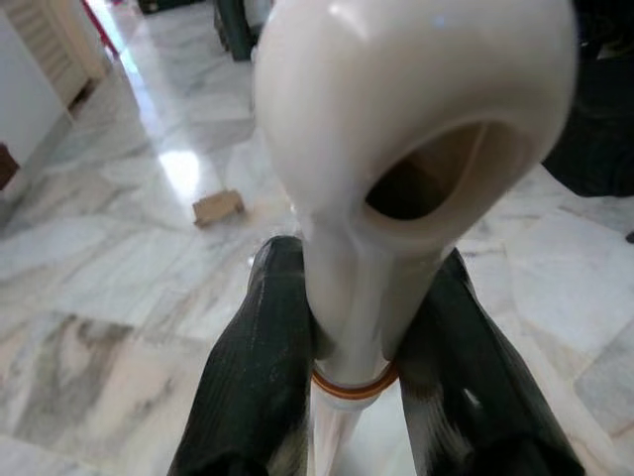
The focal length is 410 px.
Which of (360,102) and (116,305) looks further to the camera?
(116,305)

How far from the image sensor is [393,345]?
0.076 m

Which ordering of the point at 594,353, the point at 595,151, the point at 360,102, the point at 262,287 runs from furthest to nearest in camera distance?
the point at 595,151 > the point at 594,353 > the point at 262,287 > the point at 360,102

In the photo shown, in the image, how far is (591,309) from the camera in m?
0.872

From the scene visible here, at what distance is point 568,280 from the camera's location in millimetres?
926

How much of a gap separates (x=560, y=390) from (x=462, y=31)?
908 millimetres

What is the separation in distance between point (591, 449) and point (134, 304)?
106.3 centimetres

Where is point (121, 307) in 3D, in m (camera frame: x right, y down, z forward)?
(-0.531, 0.191, 1.083)

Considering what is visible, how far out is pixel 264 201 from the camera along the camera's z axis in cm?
131.6

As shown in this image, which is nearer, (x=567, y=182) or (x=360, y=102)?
(x=360, y=102)

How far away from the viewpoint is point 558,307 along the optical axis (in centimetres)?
88.6

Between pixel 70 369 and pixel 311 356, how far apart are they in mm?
1124

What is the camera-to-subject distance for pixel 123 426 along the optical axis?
2.805 ft

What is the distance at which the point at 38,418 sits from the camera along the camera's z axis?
896 millimetres

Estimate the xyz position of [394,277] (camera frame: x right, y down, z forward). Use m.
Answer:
(0.011, 0.006, 0.061)

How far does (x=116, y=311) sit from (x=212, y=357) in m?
1.153

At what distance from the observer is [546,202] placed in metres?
1.117
